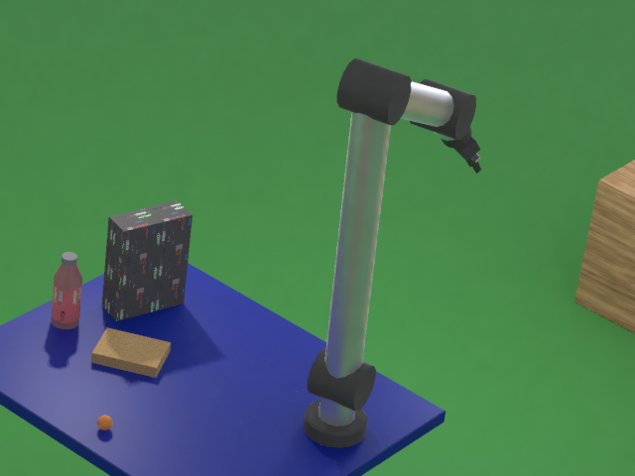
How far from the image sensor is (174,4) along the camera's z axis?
293.40 inches

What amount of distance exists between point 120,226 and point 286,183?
1968 mm

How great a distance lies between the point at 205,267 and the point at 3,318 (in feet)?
1.892

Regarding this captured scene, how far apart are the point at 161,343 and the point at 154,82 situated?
2429 millimetres

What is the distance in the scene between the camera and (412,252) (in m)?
6.391

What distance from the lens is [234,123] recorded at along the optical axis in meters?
6.868

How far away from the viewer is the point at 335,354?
441.6 cm

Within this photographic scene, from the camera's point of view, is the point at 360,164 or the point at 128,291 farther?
the point at 128,291

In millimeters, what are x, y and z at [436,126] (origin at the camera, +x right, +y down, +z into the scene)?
(219, -206, 4483)

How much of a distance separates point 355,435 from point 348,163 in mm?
581

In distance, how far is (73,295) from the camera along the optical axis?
469.0cm

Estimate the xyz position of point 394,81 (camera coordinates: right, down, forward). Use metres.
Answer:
(0.129, -0.262, 4.080)

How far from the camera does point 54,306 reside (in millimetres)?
4714

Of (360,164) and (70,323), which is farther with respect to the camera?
(70,323)

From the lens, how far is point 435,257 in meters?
6.383

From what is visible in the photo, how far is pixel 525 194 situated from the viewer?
6.710 m

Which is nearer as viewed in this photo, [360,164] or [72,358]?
[360,164]
